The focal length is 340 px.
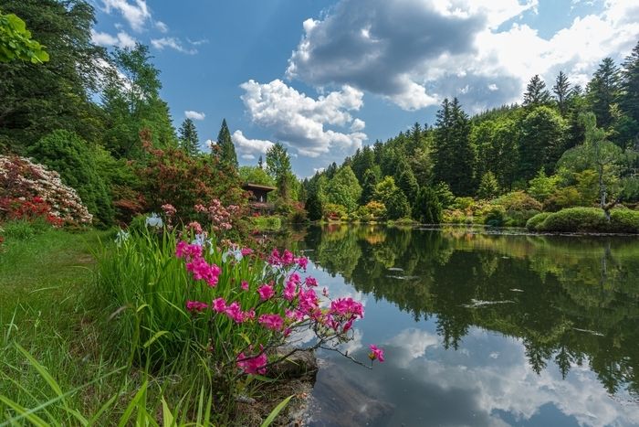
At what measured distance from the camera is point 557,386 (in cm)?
269

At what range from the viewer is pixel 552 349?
335 cm

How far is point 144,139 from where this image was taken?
8.32 meters

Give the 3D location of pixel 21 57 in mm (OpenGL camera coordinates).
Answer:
(-2600, 1361, -2979)

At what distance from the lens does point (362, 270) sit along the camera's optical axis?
7.54 meters

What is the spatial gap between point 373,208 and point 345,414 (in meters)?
39.1

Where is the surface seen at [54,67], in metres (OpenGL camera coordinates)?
(-8.89, 4.90, -11.45)

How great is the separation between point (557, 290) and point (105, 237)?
8706 millimetres

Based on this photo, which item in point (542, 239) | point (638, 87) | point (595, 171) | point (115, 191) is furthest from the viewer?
point (638, 87)

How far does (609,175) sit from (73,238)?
2520cm

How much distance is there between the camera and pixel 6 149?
917 cm

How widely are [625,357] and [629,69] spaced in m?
46.7

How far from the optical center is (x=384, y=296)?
532 cm

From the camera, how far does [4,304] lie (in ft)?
7.69

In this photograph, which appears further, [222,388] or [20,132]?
[20,132]

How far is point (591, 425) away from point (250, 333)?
7.63 ft

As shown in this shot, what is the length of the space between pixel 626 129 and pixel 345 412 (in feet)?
142

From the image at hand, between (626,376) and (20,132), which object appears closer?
(626,376)

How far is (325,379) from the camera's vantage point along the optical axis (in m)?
2.72

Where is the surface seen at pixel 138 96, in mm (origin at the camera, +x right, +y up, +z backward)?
(-11101, 7159, -20922)

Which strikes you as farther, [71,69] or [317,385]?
[71,69]

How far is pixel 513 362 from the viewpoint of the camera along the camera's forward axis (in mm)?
3123

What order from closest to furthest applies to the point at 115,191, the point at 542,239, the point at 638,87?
the point at 115,191 < the point at 542,239 < the point at 638,87
